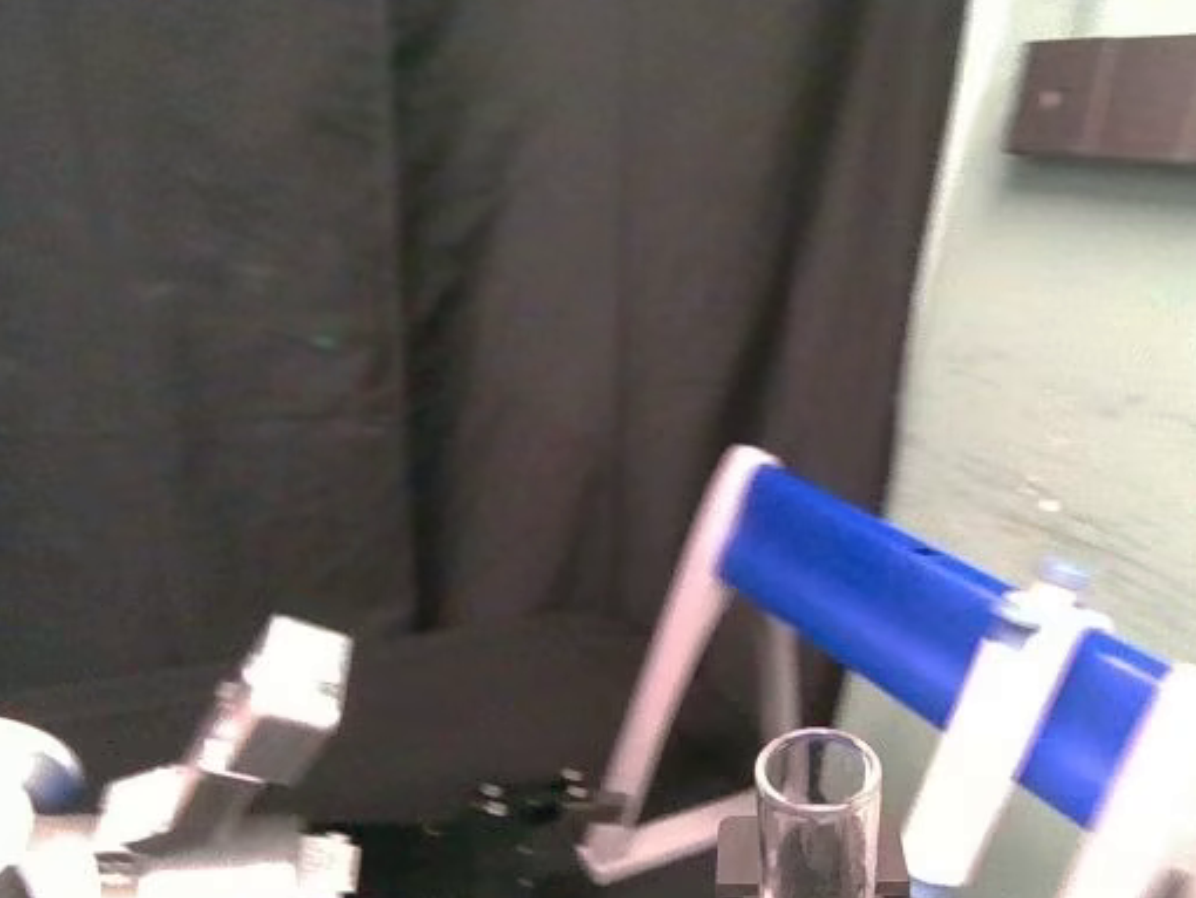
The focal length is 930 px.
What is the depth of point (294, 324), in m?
0.683
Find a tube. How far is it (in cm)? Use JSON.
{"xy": [814, 774], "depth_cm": 13.9}
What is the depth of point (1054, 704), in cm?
36.8
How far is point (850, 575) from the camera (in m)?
0.462
